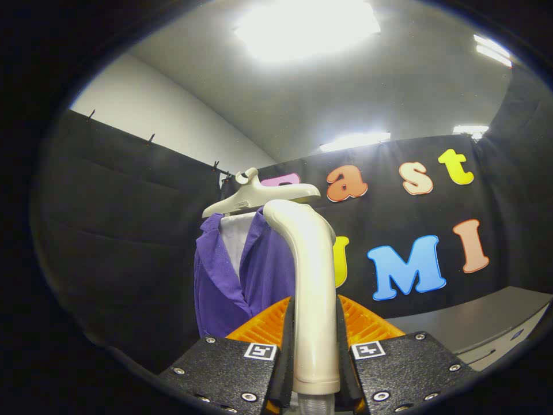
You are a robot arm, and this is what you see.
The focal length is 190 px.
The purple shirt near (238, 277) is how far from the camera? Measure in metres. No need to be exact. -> 0.39
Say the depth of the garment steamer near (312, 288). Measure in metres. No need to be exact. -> 0.11
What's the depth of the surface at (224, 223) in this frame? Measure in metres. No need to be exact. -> 0.48
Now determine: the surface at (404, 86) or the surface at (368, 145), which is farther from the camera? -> surface at (404, 86)
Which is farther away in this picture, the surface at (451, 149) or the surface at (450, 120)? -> surface at (450, 120)
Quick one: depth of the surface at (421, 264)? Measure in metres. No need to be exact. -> 0.60
